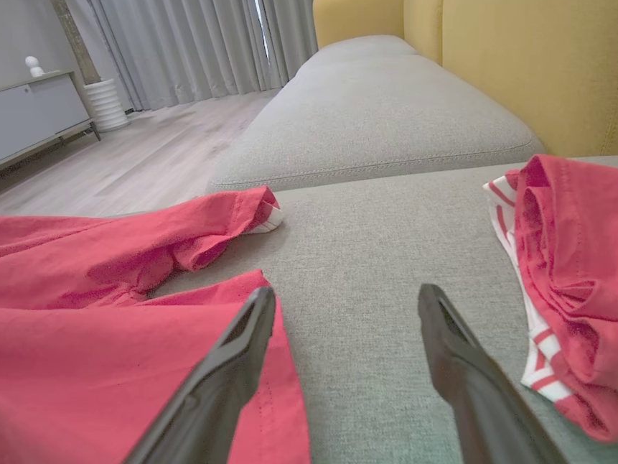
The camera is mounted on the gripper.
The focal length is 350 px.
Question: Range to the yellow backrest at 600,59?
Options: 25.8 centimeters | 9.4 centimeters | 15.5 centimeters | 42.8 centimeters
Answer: 42.8 centimeters

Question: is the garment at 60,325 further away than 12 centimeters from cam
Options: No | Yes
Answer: Yes

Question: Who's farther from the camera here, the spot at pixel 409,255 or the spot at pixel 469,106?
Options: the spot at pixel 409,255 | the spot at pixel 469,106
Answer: the spot at pixel 469,106

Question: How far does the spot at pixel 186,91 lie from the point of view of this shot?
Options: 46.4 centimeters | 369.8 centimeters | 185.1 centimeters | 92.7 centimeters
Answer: 369.8 centimeters

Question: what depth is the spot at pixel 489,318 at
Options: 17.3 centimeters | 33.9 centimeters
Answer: 17.3 centimeters

